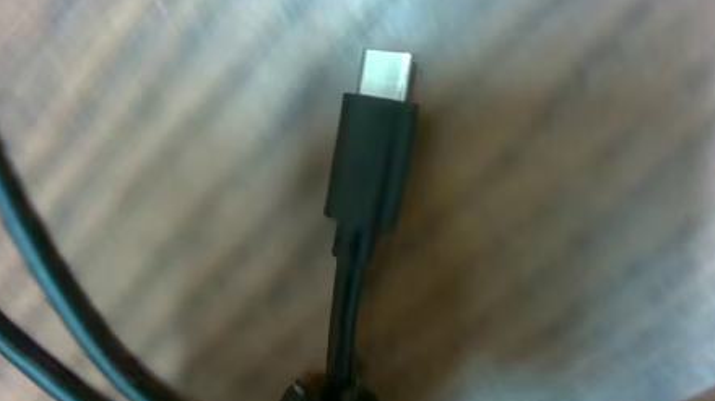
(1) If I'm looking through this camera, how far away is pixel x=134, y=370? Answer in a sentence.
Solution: In camera coordinates, pixel x=134, y=370 has a depth of 10.0 cm.
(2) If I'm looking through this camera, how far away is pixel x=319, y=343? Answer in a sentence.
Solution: In camera coordinates, pixel x=319, y=343 has a depth of 9.4 cm.
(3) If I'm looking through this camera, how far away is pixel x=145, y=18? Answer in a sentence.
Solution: In camera coordinates, pixel x=145, y=18 has a depth of 8.9 cm.
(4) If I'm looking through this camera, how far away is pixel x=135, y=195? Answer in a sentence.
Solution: In camera coordinates, pixel x=135, y=195 has a depth of 9.5 cm.
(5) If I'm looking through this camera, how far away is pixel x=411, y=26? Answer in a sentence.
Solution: In camera coordinates, pixel x=411, y=26 has a depth of 8.4 cm.
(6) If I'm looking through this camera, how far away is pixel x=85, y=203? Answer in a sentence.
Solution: In camera coordinates, pixel x=85, y=203 has a depth of 9.6 cm.
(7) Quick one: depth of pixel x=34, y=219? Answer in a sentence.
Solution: From the viewpoint of this photo, pixel x=34, y=219 is 9.8 cm away.
